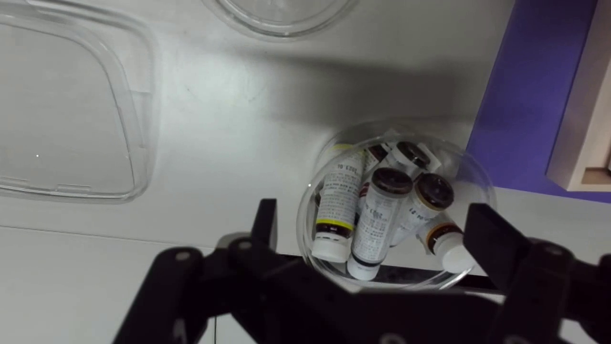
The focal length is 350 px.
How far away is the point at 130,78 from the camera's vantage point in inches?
9.80

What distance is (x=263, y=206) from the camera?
14.6 cm

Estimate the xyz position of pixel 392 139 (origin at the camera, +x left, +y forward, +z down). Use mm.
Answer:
(-62, 255, -25)

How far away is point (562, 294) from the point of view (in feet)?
0.29

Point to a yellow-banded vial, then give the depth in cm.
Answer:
(340,200), 22.2 cm

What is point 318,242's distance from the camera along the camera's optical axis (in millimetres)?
220

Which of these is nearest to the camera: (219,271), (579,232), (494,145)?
(219,271)

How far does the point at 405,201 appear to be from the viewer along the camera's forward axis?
20.9cm

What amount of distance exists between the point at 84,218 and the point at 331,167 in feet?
0.71

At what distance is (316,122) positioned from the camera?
0.855ft

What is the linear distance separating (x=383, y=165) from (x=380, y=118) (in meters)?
0.05

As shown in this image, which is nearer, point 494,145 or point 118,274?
point 494,145

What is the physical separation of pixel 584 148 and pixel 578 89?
0.133ft

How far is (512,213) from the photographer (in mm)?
289

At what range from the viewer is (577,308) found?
115 mm

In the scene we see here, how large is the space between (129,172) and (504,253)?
263 millimetres

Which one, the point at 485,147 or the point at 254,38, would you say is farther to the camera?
the point at 485,147

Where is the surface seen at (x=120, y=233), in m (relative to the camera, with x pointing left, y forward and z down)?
(0.161, 0.302, 0.051)
